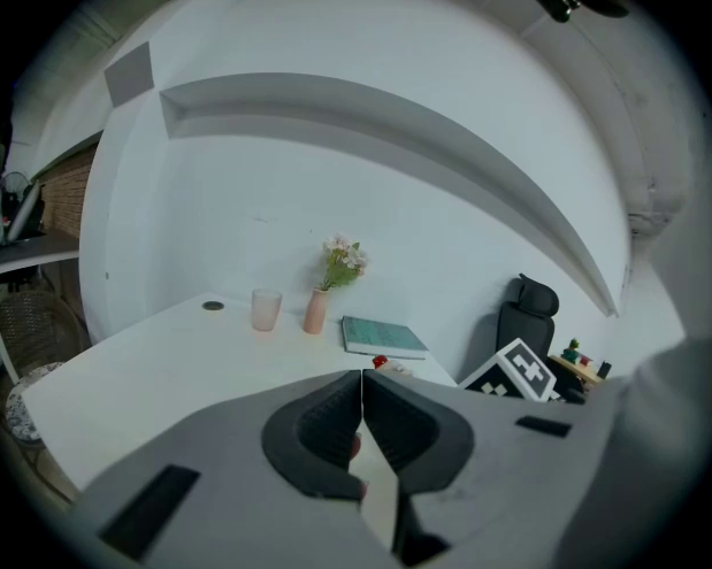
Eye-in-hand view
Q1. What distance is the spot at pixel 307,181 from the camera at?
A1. 494 millimeters.

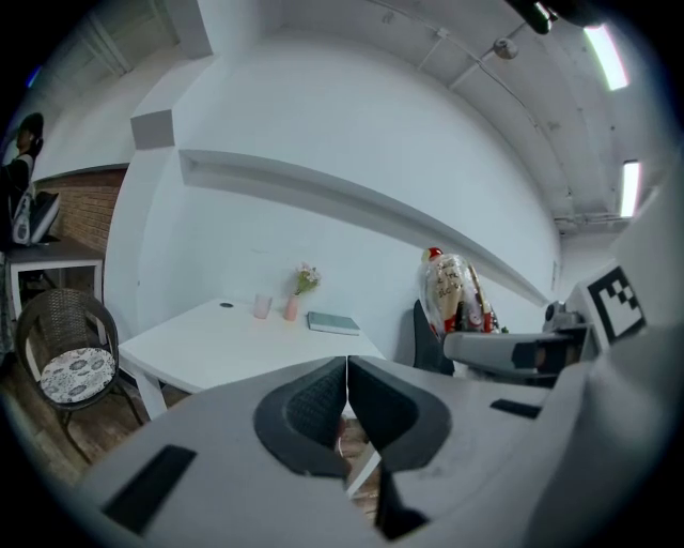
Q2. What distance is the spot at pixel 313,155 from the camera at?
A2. 663 millimeters.

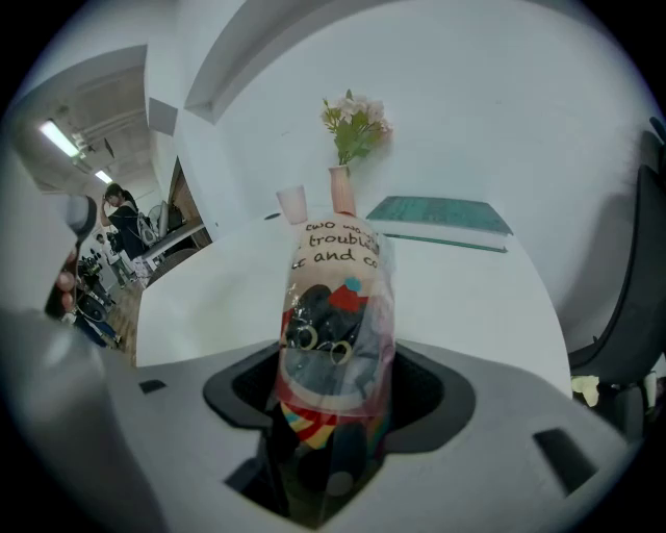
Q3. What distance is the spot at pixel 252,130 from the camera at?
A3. 500 millimeters.

